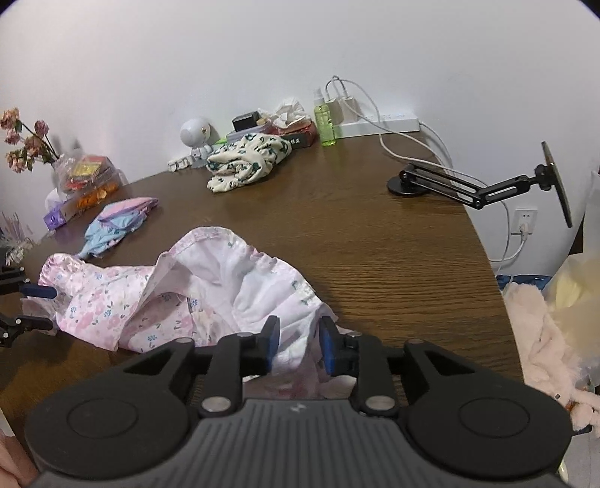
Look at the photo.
- The spot at pixel (215, 80) or the spot at pixel (429, 160), which one's closer? Answer in a sentence.
- For the spot at pixel (429, 160) versus the spot at pixel (215, 80), closer to the camera is the spot at pixel (429, 160).
- Between the spot at pixel (450, 211) and the green bottle at (324, 121), how much farther out is the latter? Answer in a sentence.
- The front-to-back separation from the spot at pixel (450, 211) back to the green bottle at (324, 121) is 24.3 cm.
- Out of the spot at pixel (289, 67) and the spot at pixel (478, 230), which is closer in? Answer in a sentence.
- The nearer to the camera, of the spot at pixel (289, 67) and the spot at pixel (478, 230), is the spot at pixel (289, 67).
- What's the camera's distance to the spot at pixel (477, 228)? Answer in a sentence.
- Along the camera's viewing axis, the spot at pixel (477, 228) is 67.7 cm out.
- Tell me the distance between the camera and the spot at pixel (465, 158). Answer in a sentence.
- The distance from the camera to the spot at pixel (465, 158) comes out to 57.6 cm.
